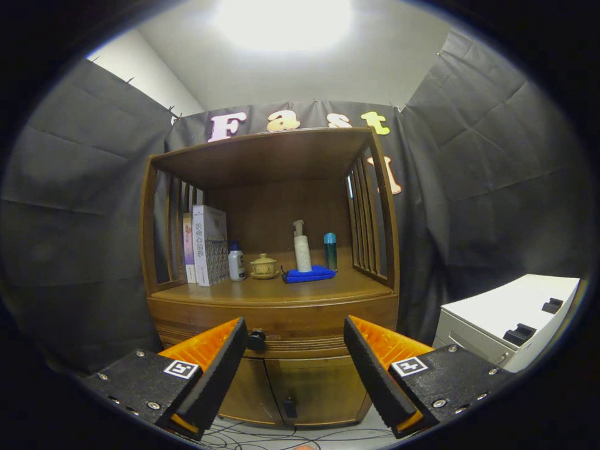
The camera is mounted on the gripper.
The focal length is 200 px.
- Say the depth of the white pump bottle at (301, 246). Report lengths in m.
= 0.611
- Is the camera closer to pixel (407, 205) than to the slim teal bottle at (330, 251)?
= no
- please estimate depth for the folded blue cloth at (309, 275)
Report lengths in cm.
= 52.0
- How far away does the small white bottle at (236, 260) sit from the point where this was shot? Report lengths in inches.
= 21.9
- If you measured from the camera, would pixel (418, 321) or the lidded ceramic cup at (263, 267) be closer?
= lidded ceramic cup at (263, 267)
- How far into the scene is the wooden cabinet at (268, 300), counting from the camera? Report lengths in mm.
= 362
